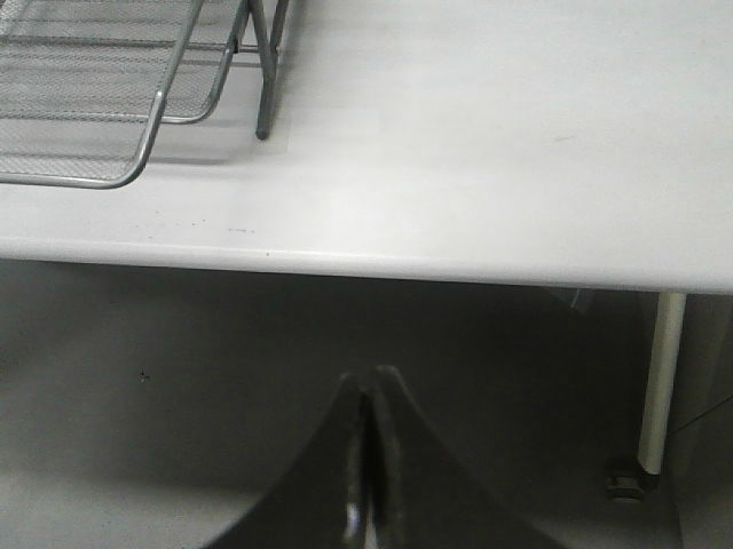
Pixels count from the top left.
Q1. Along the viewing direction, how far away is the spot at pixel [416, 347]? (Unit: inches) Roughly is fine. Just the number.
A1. 46

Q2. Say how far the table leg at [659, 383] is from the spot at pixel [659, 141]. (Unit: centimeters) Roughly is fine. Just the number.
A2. 48

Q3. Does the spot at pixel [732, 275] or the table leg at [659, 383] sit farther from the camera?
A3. table leg at [659, 383]

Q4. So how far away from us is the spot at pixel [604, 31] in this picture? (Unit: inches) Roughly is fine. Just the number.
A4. 20

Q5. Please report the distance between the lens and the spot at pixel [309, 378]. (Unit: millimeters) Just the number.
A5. 1151

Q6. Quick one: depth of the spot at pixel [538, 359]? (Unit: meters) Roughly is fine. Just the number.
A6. 1.13

